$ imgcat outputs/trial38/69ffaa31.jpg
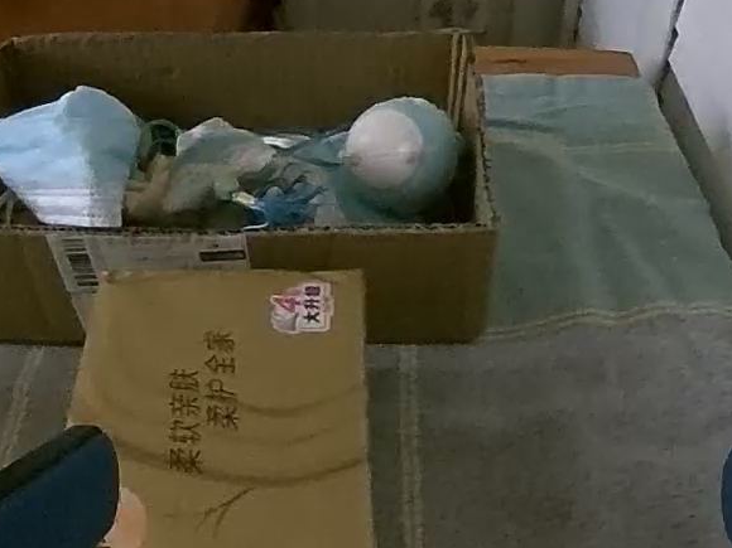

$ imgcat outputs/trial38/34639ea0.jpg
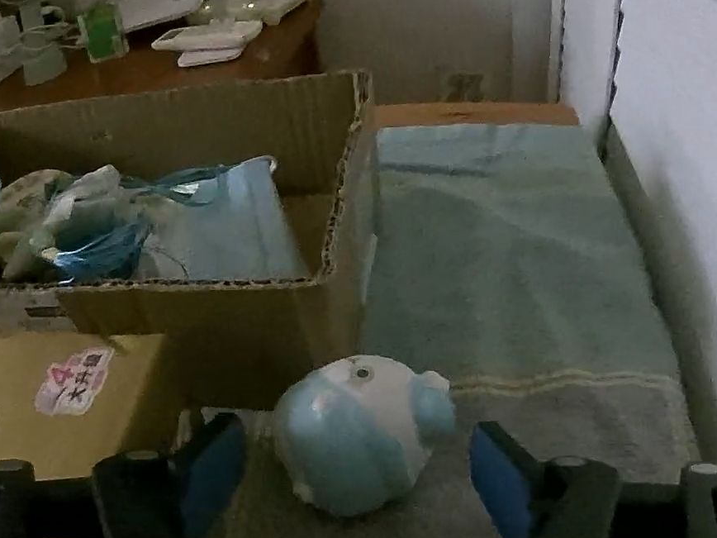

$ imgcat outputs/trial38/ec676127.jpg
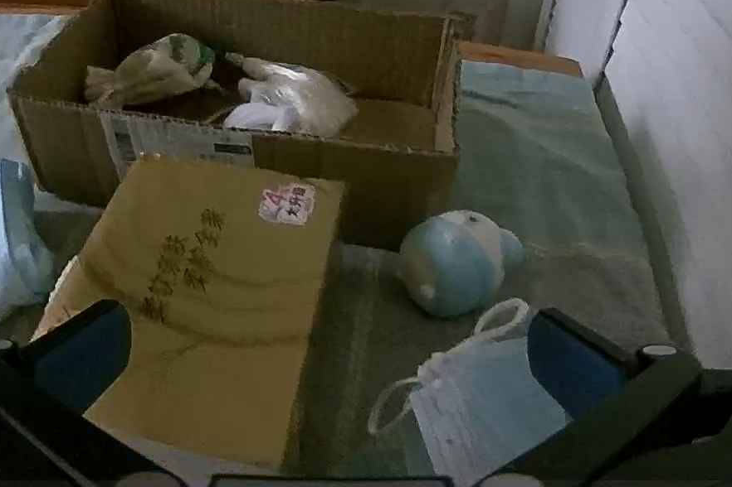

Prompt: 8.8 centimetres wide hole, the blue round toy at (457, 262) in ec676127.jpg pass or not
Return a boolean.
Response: True

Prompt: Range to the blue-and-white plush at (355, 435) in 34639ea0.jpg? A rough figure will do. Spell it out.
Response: Sixteen centimetres.

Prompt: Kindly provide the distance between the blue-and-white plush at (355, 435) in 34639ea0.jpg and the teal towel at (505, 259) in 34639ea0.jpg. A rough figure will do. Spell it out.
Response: Thirteen centimetres.

